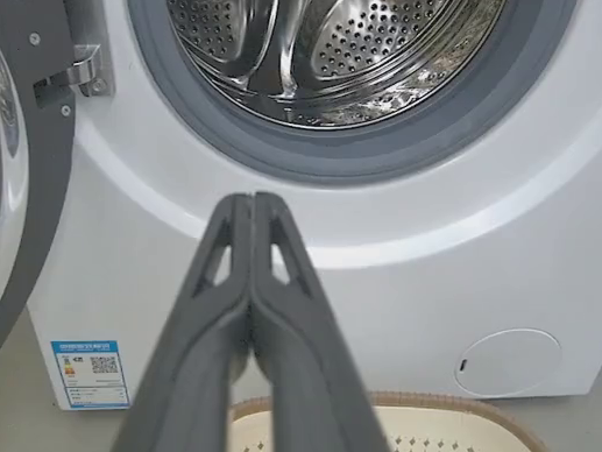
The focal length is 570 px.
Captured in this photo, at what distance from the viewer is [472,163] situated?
50.6 cm

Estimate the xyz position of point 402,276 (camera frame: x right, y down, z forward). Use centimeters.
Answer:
(9.4, 4.8, 55.1)

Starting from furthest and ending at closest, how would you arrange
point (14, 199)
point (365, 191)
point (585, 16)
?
point (365, 191), point (585, 16), point (14, 199)

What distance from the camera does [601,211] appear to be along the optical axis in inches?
20.58

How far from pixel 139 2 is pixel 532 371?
0.550 meters

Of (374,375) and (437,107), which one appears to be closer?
(437,107)

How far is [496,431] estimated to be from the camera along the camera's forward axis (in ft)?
1.679

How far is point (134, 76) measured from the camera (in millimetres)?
435

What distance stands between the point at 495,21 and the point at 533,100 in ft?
0.239

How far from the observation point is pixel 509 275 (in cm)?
55.9

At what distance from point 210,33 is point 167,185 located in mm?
371

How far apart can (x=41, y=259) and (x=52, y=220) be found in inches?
1.15

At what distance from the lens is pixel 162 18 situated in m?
0.407

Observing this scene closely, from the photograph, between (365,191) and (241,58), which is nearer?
(365,191)

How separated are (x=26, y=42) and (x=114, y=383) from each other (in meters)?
0.401

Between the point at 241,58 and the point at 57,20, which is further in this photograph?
the point at 241,58

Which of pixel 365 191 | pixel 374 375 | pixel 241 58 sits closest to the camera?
pixel 365 191

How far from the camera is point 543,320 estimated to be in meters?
0.601

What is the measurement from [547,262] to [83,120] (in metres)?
0.440

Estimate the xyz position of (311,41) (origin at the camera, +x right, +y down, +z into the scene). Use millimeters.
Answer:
(14, -262, 796)

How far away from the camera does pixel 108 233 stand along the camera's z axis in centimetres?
49.8

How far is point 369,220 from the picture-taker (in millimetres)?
530

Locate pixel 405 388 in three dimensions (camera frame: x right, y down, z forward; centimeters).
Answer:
(11.3, 17.9, 64.8)
